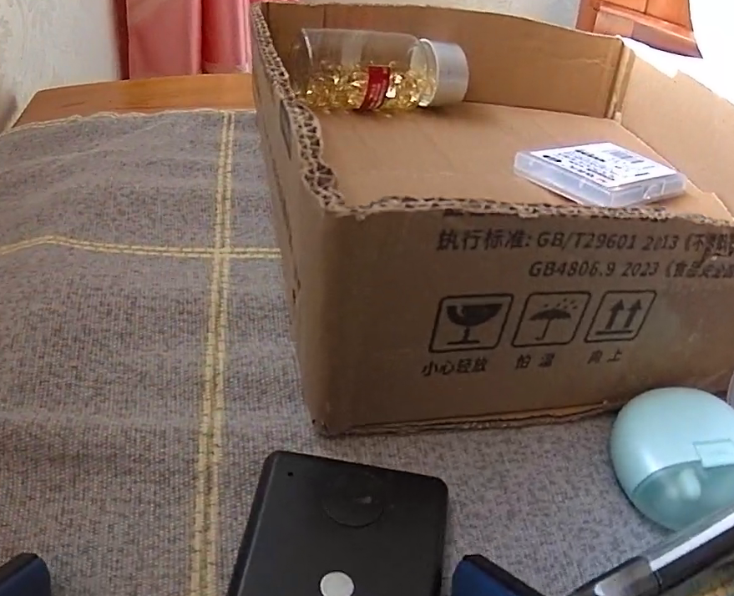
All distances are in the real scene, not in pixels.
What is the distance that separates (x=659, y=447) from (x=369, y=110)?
240 millimetres

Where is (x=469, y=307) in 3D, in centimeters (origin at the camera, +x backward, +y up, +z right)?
(-15.3, -0.2, 2.5)

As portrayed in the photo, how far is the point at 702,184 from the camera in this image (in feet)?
1.062

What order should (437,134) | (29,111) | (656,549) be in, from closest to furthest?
(656,549), (437,134), (29,111)

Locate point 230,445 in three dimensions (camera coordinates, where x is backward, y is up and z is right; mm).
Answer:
(-169, -41, -38)

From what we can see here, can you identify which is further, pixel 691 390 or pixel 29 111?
pixel 29 111

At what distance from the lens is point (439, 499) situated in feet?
0.515

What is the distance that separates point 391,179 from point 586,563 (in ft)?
0.577

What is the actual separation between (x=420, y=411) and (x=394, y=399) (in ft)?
0.036

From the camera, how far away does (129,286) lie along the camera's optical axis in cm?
21.4

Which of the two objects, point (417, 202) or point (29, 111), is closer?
point (417, 202)

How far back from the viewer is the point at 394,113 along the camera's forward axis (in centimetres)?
34.1

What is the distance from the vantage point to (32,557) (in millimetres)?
110

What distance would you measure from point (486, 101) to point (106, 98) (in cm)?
24.1

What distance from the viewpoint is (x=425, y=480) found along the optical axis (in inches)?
6.33

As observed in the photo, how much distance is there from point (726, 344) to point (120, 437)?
0.649 ft

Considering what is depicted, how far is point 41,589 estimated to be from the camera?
0.109 meters

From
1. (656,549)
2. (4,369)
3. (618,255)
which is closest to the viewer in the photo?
(656,549)

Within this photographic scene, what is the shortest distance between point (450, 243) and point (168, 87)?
0.314 meters

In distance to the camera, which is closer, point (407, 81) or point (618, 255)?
point (618, 255)

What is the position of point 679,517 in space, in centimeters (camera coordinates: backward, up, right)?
(-15.9, -5.9, 9.5)

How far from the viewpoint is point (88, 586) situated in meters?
0.131

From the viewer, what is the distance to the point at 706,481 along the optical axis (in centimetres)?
15.9
